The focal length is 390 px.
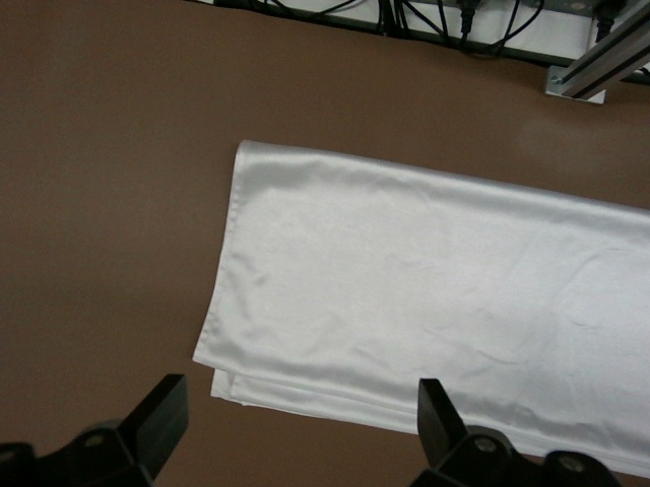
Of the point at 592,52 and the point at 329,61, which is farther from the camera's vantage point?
the point at 329,61

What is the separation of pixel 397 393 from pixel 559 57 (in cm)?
51.3

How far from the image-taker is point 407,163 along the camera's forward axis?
54.5 centimetres

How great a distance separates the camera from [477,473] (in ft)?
0.31

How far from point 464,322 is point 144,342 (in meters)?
0.44

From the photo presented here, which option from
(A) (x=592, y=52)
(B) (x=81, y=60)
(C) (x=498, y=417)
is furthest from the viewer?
(B) (x=81, y=60)

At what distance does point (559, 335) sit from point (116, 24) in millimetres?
758

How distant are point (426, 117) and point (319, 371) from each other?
0.38m

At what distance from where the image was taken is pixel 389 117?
1.800 feet

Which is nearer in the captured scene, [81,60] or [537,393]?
[537,393]

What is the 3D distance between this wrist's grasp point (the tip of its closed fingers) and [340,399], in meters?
0.39

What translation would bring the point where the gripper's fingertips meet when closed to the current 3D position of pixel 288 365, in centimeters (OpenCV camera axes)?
(-4.3, 9.7, 36.7)

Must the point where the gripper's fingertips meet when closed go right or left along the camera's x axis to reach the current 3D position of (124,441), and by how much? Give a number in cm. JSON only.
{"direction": "left", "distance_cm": 4.7}

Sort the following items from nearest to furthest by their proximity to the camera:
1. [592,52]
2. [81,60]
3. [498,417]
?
[592,52], [498,417], [81,60]

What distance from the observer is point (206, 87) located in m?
0.56

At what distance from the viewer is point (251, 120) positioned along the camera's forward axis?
0.55 m

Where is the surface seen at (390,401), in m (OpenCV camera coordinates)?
(0.083, 0.206, 0.526)

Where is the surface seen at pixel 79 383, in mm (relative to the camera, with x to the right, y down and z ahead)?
(-346, 188, 543)

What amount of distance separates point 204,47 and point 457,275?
0.48m

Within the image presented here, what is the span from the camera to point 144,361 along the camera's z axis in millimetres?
543

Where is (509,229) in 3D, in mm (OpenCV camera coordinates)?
(247, -25, 535)

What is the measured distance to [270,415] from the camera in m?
0.54

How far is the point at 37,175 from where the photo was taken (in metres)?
0.55

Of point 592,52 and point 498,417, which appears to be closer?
point 592,52

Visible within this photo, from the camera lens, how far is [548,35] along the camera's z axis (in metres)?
0.54

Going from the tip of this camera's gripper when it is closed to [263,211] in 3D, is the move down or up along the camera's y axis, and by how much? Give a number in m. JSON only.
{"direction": "up", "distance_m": 0.112}

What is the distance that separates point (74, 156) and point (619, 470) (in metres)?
0.86
